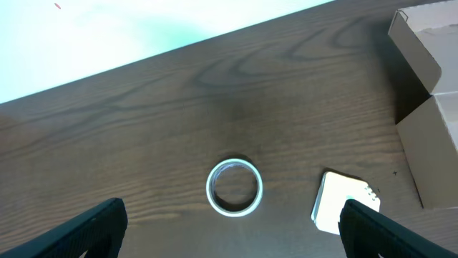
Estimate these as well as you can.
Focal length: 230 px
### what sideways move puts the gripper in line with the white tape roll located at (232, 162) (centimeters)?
0.4 centimetres to the right

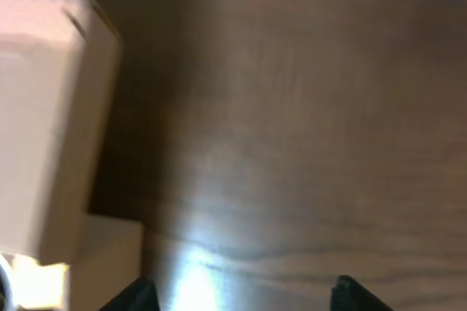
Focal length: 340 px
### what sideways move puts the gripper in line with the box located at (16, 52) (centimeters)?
13.3 centimetres to the left

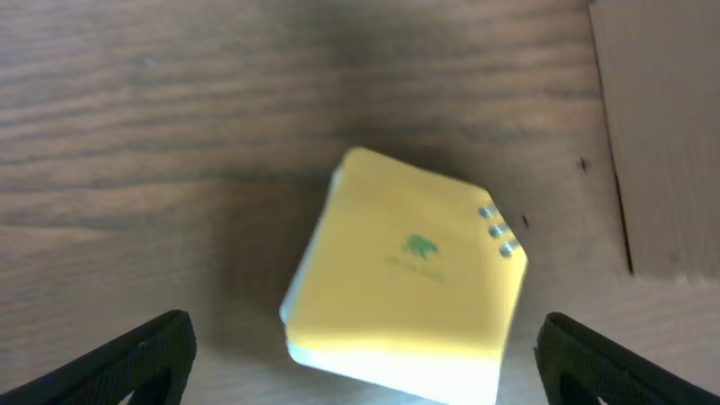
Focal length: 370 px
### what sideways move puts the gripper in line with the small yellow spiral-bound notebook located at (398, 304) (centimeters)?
1.3 centimetres to the right

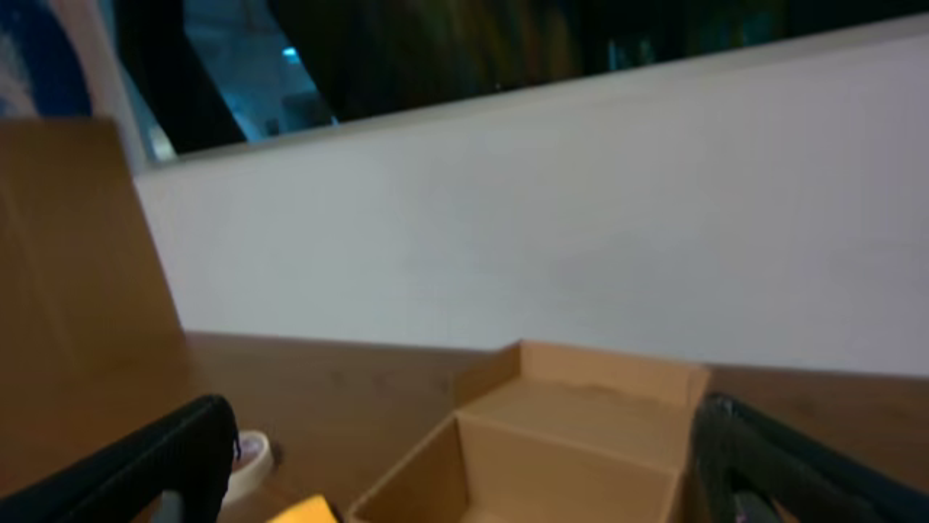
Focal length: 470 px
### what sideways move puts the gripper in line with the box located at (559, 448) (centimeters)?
7.6 centimetres to the right

